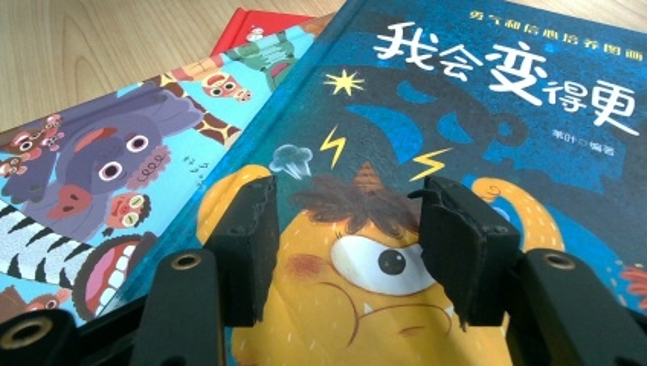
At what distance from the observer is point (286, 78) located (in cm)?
15.1

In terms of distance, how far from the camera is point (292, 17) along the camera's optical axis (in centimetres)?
20.4

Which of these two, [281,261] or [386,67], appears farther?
[386,67]

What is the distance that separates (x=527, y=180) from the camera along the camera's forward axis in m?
0.12

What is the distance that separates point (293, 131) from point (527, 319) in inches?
3.86

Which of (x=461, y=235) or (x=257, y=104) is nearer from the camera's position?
(x=461, y=235)

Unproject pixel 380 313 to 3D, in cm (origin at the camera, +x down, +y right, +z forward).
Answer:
(3.8, 1.7, 9.7)

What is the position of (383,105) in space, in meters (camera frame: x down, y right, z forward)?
(-0.033, 0.026, 0.140)

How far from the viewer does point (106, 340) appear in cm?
6.1

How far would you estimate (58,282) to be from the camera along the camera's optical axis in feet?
0.36

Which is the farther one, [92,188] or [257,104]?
[257,104]

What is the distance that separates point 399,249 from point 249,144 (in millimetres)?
69

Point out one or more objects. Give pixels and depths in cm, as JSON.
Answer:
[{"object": "cover", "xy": [397, 258], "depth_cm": 10.5}]

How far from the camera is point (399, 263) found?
0.10 metres

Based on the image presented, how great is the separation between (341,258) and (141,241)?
7.2cm

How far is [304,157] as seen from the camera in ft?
0.41

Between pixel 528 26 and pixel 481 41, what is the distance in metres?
0.03

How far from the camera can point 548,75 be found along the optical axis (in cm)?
15.0
